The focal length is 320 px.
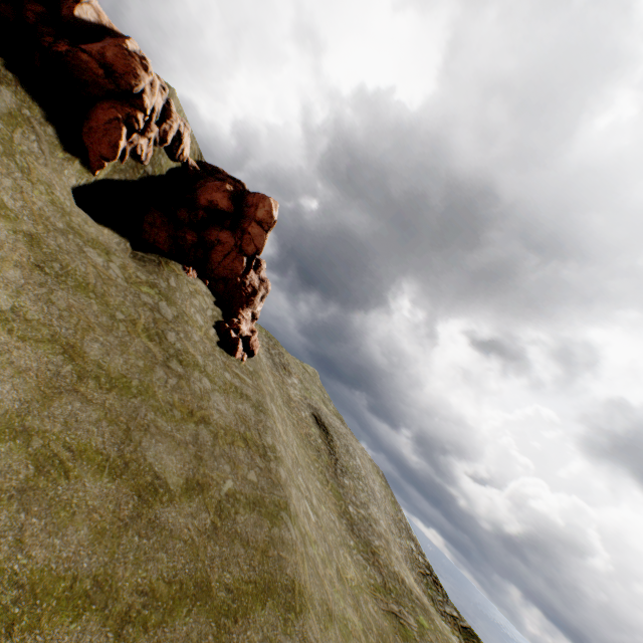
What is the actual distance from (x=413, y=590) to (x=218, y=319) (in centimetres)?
2830

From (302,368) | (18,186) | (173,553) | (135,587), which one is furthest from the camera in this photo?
(302,368)

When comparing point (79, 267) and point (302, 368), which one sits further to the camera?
point (302, 368)

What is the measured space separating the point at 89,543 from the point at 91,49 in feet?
67.9

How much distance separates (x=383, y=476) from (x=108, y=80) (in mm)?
61278

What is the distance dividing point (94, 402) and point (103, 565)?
4713 mm

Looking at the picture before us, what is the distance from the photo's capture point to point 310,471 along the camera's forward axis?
29469 millimetres

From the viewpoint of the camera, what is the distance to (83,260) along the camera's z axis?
44.6 ft

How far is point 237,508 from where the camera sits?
12.9 metres

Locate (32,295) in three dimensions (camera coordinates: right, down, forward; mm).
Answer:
(-9476, -840, 10547)

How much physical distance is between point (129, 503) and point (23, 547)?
108 inches

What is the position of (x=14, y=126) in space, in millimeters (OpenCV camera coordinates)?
(-12486, -7949, 13078)

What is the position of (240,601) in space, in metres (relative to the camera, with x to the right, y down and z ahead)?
(-2.64, 9.12, 10.48)

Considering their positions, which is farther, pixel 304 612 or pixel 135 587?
pixel 304 612

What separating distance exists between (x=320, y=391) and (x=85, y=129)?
63.0m

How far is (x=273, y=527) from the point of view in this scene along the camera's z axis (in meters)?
13.8

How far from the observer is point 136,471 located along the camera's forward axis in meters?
10.4

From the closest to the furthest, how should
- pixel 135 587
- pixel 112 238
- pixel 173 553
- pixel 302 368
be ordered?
pixel 135 587
pixel 173 553
pixel 112 238
pixel 302 368

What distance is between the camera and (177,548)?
998cm

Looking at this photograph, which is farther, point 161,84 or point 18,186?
point 161,84

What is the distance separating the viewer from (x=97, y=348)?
11.9 m

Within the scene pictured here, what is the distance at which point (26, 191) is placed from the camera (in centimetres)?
1231

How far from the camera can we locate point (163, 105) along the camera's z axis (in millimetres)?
20016
